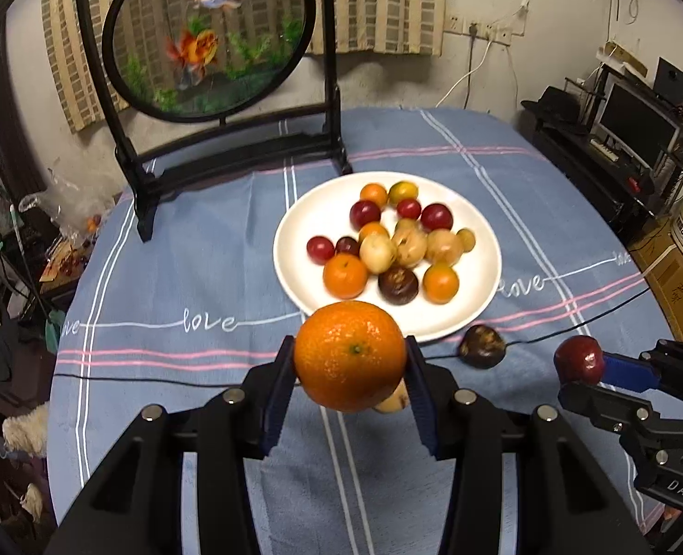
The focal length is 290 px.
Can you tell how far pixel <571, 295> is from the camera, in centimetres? Close to 27.6 centimetres.
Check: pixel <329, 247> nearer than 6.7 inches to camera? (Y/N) N
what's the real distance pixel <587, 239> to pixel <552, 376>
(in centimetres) Roughly 25.3 centimetres.
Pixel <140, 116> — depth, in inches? That's 30.5 inches.
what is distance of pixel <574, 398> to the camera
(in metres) About 0.094 metres.
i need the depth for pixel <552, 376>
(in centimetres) 22.6 centimetres.
